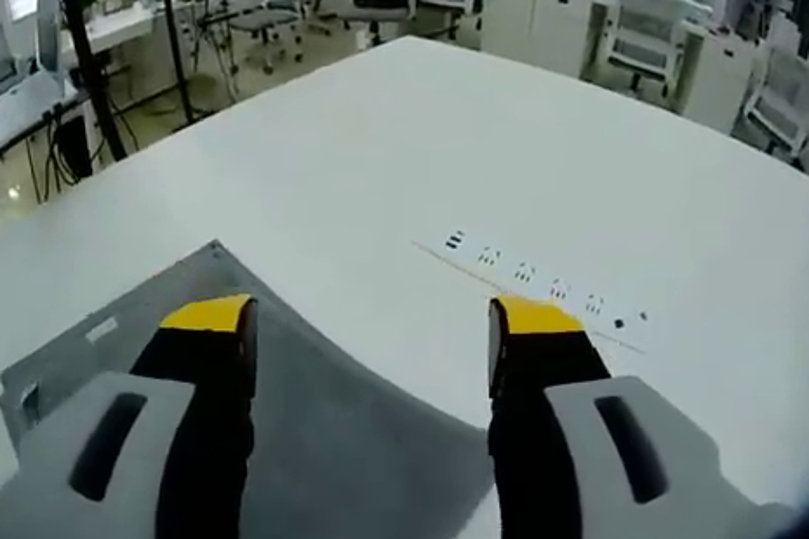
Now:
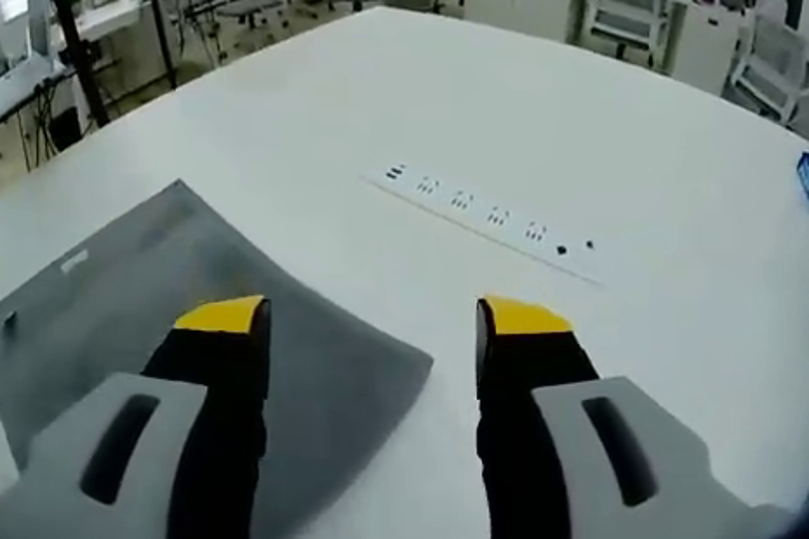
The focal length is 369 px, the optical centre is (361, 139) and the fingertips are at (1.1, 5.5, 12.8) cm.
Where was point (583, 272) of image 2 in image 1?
[631, 341]
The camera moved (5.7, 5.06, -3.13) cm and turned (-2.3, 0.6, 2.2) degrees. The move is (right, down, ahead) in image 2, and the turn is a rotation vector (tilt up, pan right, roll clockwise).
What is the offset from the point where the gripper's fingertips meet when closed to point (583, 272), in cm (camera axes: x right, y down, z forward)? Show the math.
In image 1: (631, 341)
Lens distortion: too large to triangulate
Depth by eye ≈ 27.9 cm
Right of the camera ≈ 20.4 cm
Down from the camera ≈ 12.2 cm
Offset = (right, down, depth) - fingertips = (20.4, 12.2, 27.9) - (1.1, 5.5, 12.8) = (19.3, 6.7, 15.1) cm
Between the fingers? no
